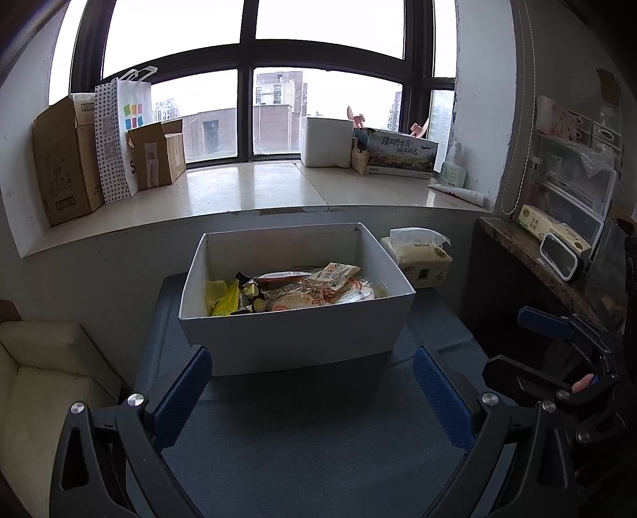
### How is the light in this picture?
Bright, washed-out windows with a dimmer room

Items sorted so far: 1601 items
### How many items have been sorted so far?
So far, 1601 items have been sorted.

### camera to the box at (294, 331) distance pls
27.9 cm

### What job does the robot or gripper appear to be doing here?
Probably packing or unpacking snacks

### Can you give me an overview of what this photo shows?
An open white box holding packaged snacks sits on a dark blue surface, with black and blue gripper fingers reaching in from both sides. Behind it is a curved windowsill with brown boxes, a paper bag and other items under dark-framed windows. A cream seat is at the left, and clear plastic drawers stand at the right.

